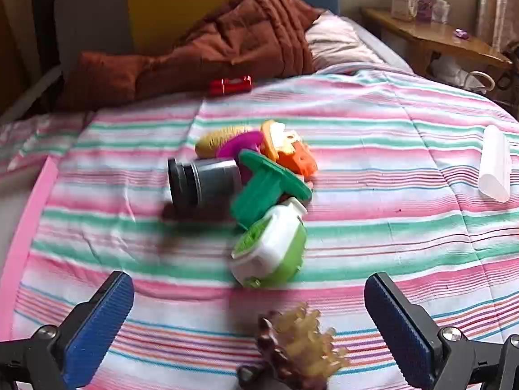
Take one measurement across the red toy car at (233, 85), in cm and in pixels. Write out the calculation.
True size ~ 7.2 cm
Edges: (208, 89), (253, 83)
Size in pixels = sqrt((253 - 208)**2 + (89 - 83)**2) = 45 px
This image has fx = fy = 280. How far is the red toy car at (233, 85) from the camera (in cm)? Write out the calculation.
Depth = focal length * true size / size in pixels = 280 * 7.2 / 45 = 44.8 cm
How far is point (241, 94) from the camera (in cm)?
42.7
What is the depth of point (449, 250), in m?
0.209
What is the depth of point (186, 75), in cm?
42.7
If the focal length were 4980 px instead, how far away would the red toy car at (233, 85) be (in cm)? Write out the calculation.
Depth = focal length * true size / size in pixels = 4980 * 7.2 / 45 = 796.8 cm
